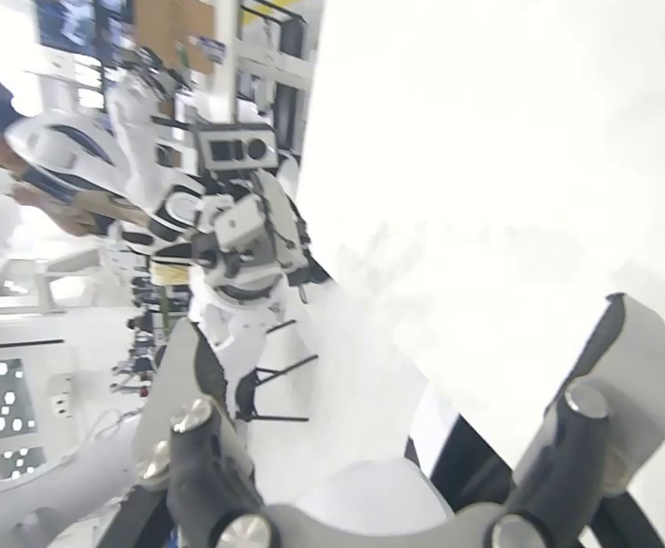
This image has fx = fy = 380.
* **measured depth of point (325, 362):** 229.0 centimeters.
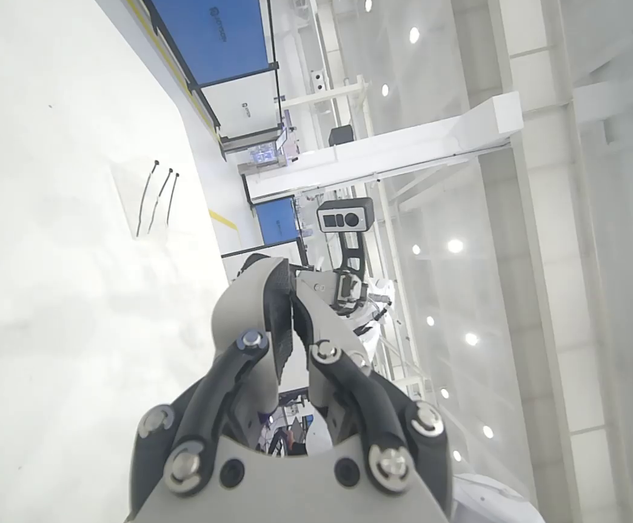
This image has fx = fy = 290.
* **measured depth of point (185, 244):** 47.5 centimeters.
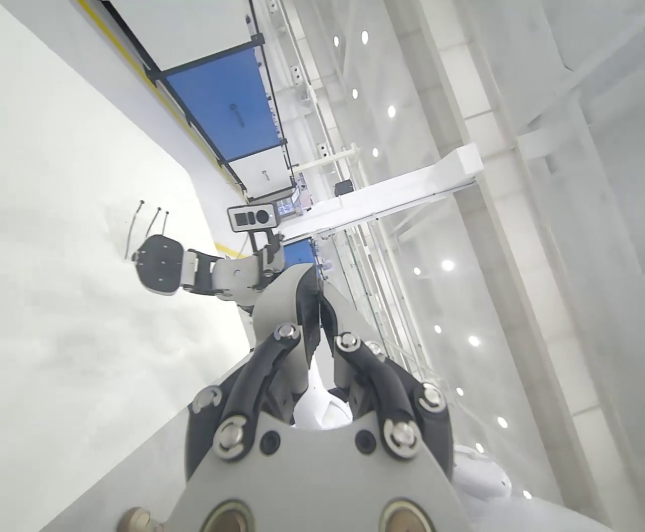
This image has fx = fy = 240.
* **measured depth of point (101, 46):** 128.7 centimeters.
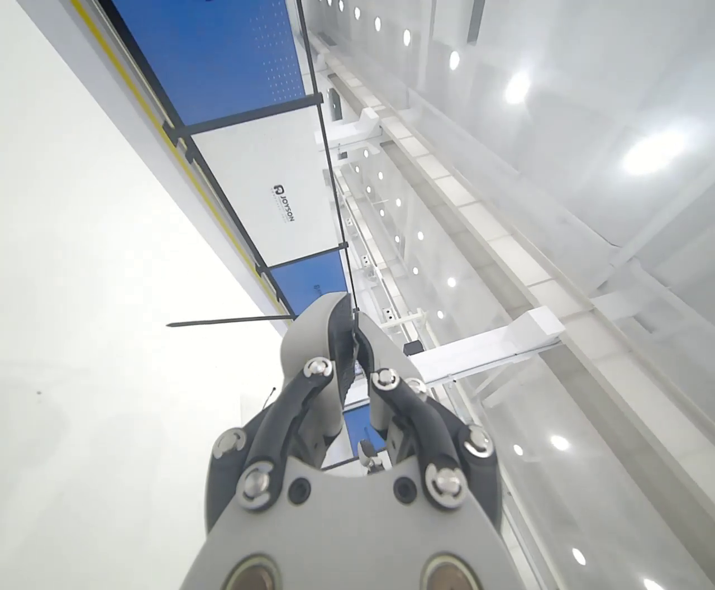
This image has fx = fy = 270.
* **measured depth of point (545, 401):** 332.6 centimeters.
